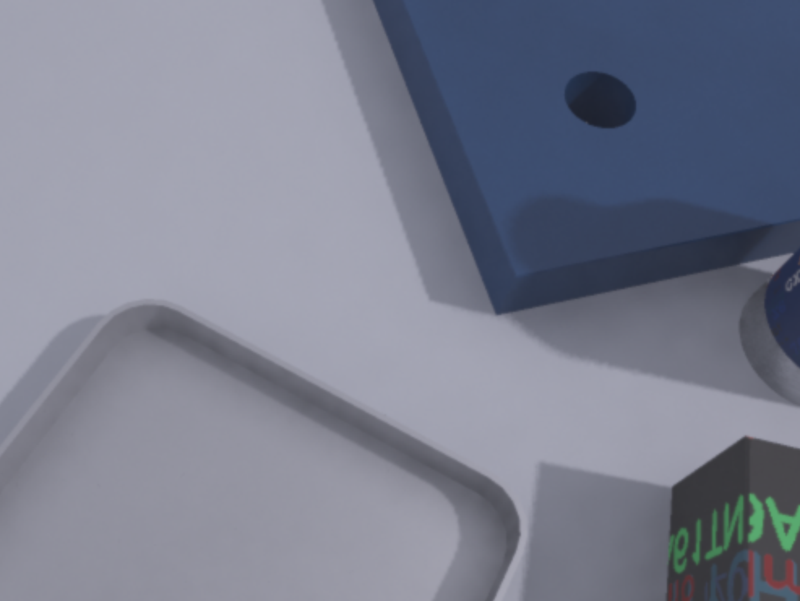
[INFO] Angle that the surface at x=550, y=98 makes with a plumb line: 90°
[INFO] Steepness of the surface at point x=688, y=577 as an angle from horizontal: 90°
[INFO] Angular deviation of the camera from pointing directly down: 31°
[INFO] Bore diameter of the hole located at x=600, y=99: 0.9 in
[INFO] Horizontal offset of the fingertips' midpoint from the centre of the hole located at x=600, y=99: 7.6 in
